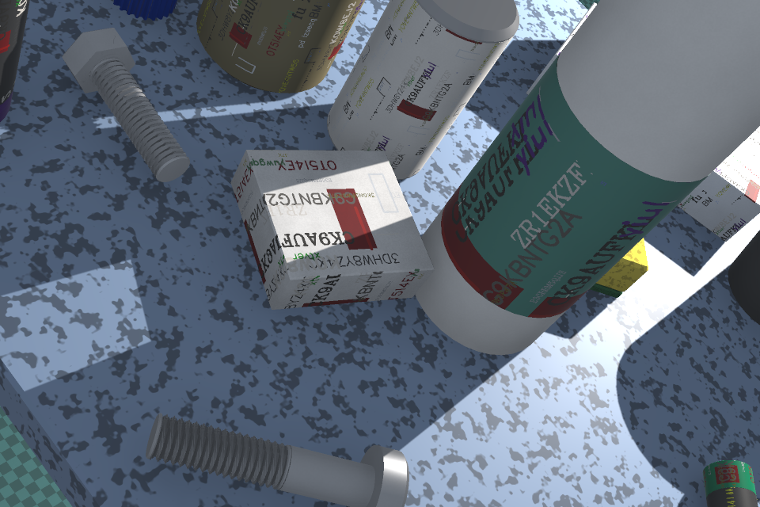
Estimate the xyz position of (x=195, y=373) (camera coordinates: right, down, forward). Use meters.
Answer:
(-0.085, 0.056, 0.442)

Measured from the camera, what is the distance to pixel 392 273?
1.609 feet

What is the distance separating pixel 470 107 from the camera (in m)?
0.645

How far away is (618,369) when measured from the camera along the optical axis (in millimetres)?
559

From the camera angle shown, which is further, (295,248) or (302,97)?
(302,97)

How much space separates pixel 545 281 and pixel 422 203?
0.403 ft

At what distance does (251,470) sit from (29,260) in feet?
0.477

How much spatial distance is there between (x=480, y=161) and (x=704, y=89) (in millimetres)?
138

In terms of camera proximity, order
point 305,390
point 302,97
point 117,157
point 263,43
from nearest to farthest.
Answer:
point 305,390 < point 117,157 < point 263,43 < point 302,97

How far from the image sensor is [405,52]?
0.497 m

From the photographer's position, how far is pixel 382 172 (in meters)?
0.529

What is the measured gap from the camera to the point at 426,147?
549 millimetres

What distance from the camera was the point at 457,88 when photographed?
0.509 m

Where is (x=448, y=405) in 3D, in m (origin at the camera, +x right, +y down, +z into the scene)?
(0.035, 0.079, 0.492)

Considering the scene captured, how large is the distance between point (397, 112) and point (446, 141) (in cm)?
9.7

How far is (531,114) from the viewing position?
0.439 metres

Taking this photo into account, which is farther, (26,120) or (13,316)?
(26,120)

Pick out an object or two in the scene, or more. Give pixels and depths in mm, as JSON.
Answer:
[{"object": "can", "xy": [419, 77], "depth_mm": 502}, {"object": "bolt", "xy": [125, 99], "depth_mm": 491}]
